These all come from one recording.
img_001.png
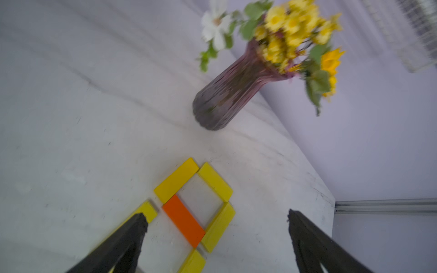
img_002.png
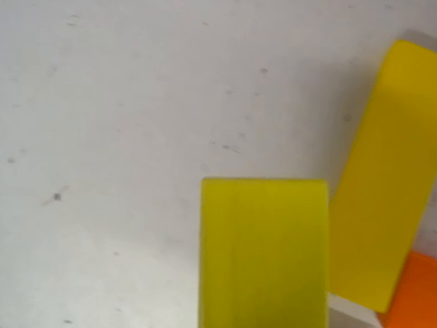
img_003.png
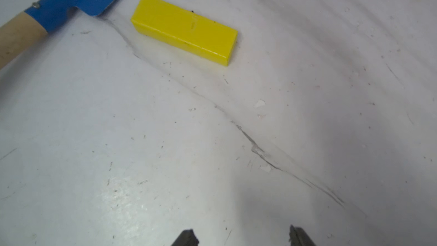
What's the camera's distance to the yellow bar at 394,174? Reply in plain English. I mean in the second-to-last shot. About 14.3 centimeters from the camera.
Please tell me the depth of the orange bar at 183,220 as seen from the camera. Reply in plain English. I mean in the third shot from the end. About 27.6 centimeters.
